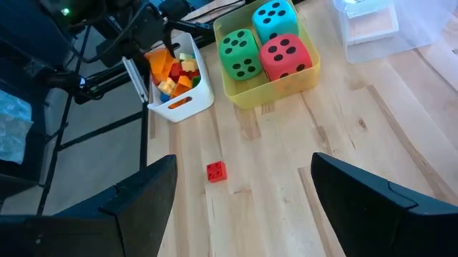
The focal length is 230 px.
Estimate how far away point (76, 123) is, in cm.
223.0
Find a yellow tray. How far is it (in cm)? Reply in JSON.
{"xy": [253, 92], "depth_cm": 45.6}
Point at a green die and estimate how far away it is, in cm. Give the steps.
Location: (239, 52)
Opposite edges: (231, 32), (248, 78)
Size in the image = √((248 − 231)² + (78 − 32)²) = 49 px
Physical size ≈ 10.4 cm
Depth = focal length × physical size ÷ size in the image = 230 × 10.4 ÷ 49 = 48.8 cm
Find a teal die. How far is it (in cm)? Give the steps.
Location: (274, 16)
Opposite edges: (254, 26), (296, 15)
Size in the image = √((296 − 254)² + (26 − 15)²) = 43 px
Physical size ≈ 8.6 cm
Depth = focal length × physical size ÷ size in the image = 230 × 8.6 ÷ 43 = 46.0 cm
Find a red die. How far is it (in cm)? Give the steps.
Location: (285, 59)
Opposite edges: (262, 63), (305, 47)
Size in the image = √((305 − 262)² + (63 − 47)²) = 46 px
Physical size ≈ 8.0 cm
Depth = focal length × physical size ÷ size in the image = 230 × 8.0 ÷ 46 = 40.0 cm
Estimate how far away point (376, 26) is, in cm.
43.9
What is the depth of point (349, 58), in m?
0.46
